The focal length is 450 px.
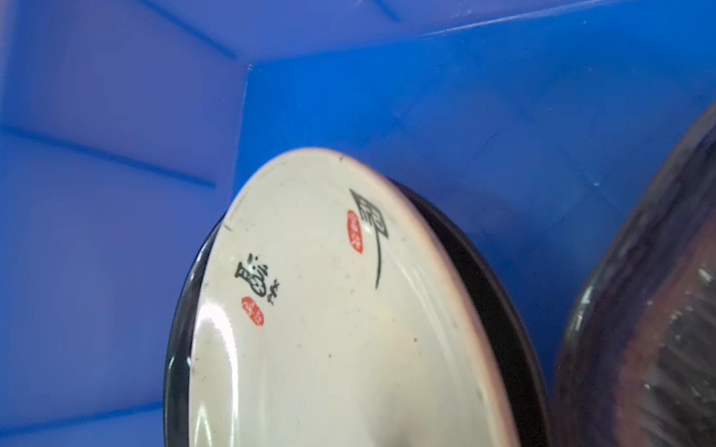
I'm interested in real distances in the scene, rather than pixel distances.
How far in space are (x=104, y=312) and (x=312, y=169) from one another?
12.0cm

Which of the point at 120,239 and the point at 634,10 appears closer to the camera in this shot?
the point at 634,10

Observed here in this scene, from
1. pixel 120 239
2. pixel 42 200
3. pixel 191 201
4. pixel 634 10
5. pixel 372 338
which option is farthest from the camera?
pixel 191 201

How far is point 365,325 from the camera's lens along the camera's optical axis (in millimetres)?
113

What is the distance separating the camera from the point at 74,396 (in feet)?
0.57

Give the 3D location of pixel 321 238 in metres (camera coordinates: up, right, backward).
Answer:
(-0.004, -0.009, -0.121)

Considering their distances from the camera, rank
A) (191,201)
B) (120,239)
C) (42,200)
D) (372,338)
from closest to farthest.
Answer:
(372,338), (42,200), (120,239), (191,201)

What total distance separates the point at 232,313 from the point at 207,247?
2.6 cm

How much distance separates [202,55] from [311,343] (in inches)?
5.53

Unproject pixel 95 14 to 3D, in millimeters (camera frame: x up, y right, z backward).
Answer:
(71, -95, -178)

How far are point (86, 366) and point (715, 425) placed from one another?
20.3 centimetres

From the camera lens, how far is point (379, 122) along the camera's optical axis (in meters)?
0.18

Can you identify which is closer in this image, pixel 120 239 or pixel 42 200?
pixel 42 200

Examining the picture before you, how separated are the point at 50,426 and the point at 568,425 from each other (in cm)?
17.5

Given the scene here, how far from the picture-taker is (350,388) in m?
0.12

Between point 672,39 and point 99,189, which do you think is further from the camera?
point 99,189

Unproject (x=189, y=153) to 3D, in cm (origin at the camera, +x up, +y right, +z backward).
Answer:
(2.9, -7.4, -21.0)

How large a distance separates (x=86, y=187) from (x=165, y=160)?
0.107 ft

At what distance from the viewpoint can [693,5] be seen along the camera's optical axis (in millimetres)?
123

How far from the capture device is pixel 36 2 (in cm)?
16.4

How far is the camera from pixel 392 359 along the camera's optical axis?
10.5 centimetres

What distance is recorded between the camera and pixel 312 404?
0.14m

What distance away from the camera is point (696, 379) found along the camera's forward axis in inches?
3.78
